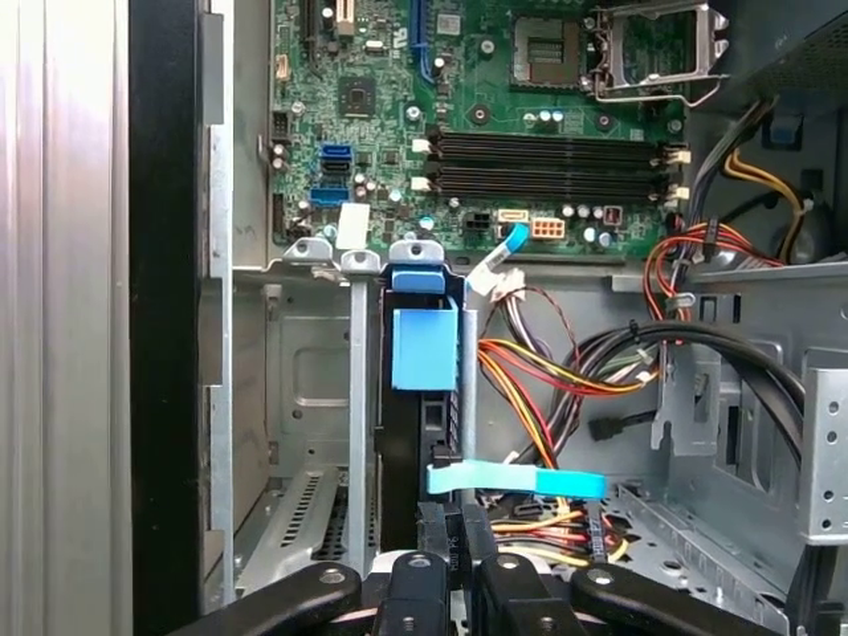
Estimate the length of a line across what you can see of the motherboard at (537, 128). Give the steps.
Real span ≈ 24.2 cm
Endpoints: (270, 128), (683, 128)
Span in pixels = 683 − 270 = 413 px
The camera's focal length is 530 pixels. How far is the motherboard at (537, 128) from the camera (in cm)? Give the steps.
Distance from the camera = focal length × real span ÷ span in pixels = 530 × 24.2 ÷ 413 = 31.1 cm
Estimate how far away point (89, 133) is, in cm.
31.0
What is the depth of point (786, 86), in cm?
28.6
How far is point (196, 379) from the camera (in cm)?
15.0
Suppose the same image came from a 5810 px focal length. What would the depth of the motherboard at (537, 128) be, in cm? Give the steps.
Distance from the camera = focal length × real span ÷ span in pixels = 5810 × 24.2 ÷ 413 = 340.4 cm
